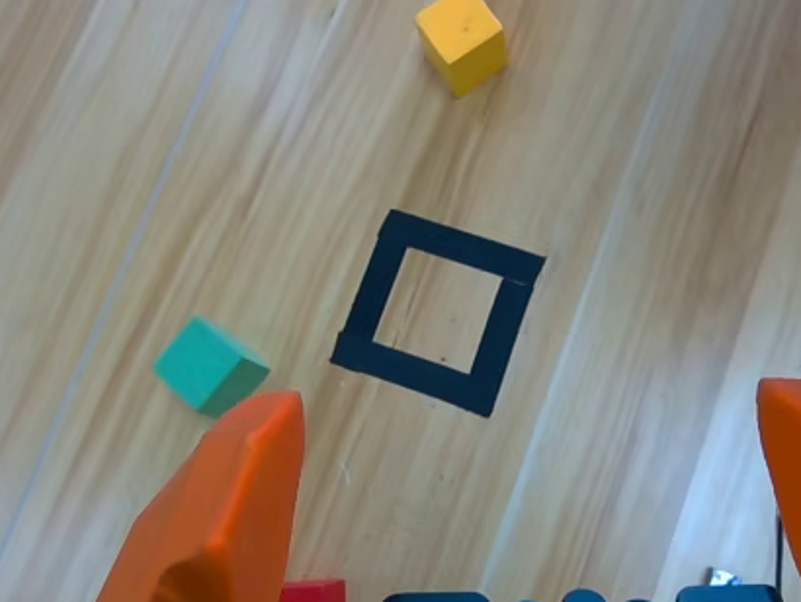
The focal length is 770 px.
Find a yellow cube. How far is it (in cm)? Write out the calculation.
Position in the image: (462, 38)
Edges: (438, 0), (488, 79)
Size in pixels = sqrt((488 - 438)**2 + (79 - 0)**2) = 93 px
Real size ~ 5.4 cm
Depth = focal length * real size / size in pixels = 770 * 5.4 / 93 = 44.7 cm
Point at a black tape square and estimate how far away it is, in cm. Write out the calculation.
Position in the image: (436, 311)
Edges: (410, 389), (462, 234)
Size in pixels = sqrt((462 - 410)**2 + (389 - 234)**2) = 163 px
Real size ~ 10.0 cm
Depth = focal length * real size / size in pixels = 770 * 10.0 / 163 = 47.2 cm
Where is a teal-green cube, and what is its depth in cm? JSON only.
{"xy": [210, 366], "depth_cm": 43.0}
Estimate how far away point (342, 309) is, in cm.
46.9
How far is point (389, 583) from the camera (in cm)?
43.6
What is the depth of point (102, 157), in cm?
50.9
